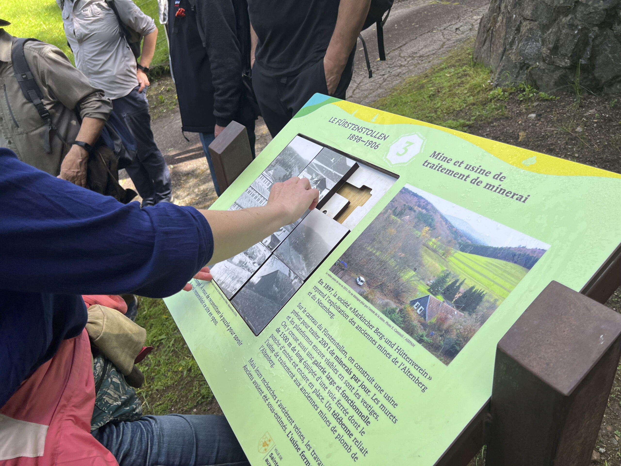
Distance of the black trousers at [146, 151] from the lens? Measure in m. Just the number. 4.04
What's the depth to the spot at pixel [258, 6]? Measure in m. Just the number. 2.47
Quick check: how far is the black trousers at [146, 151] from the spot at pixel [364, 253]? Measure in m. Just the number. 2.82
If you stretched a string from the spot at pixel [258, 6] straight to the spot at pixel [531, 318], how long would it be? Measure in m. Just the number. 1.91
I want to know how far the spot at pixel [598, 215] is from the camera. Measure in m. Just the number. 1.36
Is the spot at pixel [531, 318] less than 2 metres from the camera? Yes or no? yes
